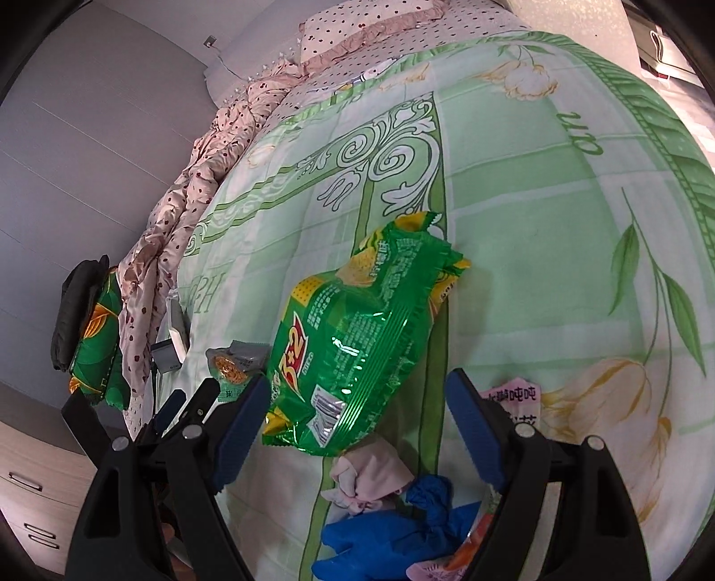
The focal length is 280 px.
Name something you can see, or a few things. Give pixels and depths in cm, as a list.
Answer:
- pink printed sachet [514, 398]: 12.3 cm
- pink wad [371, 478]: 14.1 cm
- blue glove-like scrap [393, 536]: 11.5 cm
- big green biscuit bag [358, 340]: 13.5 cm

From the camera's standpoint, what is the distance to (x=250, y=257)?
1.308 feet

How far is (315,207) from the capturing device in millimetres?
342

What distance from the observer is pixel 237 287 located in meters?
0.39

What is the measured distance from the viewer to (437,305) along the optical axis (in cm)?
17.9

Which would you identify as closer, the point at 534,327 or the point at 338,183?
the point at 534,327

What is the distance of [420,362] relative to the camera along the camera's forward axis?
186mm

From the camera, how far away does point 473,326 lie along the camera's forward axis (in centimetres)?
16.7

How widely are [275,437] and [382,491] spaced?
8.1cm

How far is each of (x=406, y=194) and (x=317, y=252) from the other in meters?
0.12

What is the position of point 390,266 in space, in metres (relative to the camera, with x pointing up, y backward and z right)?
(0.020, -0.143, 0.017)

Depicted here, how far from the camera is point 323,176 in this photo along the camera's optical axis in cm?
36.4

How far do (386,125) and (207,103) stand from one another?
224.6cm

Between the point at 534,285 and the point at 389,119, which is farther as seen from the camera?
the point at 389,119

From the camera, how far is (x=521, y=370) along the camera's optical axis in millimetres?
135

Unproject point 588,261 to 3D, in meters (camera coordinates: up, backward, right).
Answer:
(0.026, -0.122, 0.140)

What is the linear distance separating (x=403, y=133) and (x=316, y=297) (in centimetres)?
25.4

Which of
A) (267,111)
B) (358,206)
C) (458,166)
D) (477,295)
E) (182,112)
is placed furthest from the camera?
(182,112)
